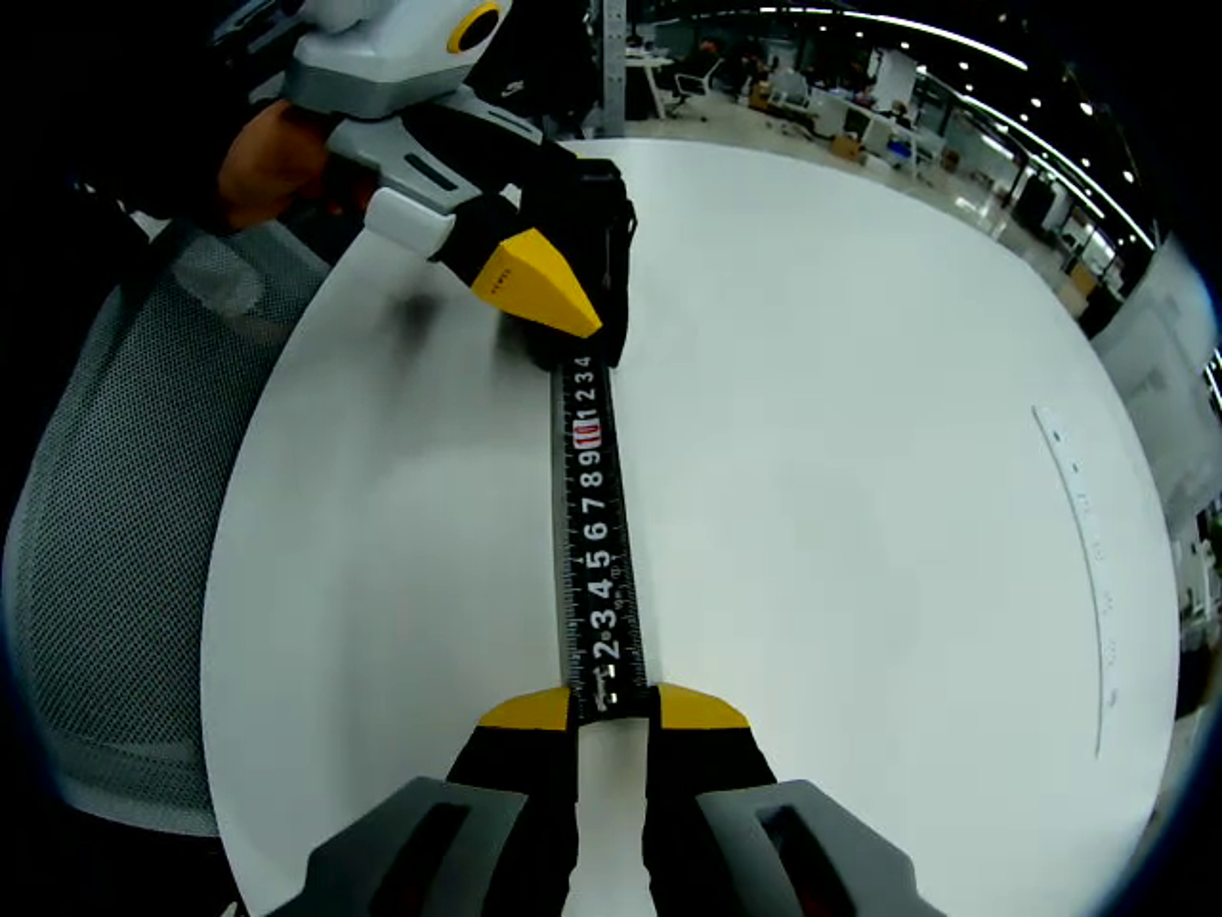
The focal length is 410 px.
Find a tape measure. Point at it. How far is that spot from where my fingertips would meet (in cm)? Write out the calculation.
Where the fingertips would meet: pixel (627, 670), depth ≈ 12.5 cm
Tape measure: pixel (604, 648), depth ≈ 11.2 cm
Ahead = object depth - fingertip depth = 11.2 - 12.5 = -1.3 cm
Right of the fingertips ≈ -0.7 cm
Down from the fingertips ≈ -1.4 cm
Total distance = √(ahead² + right² + down²) = √((-1.3)² + (-0.7)² + (-1.4)²) = 2.0 cm
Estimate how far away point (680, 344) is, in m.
0.180
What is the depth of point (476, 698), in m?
0.120
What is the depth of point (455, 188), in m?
0.105
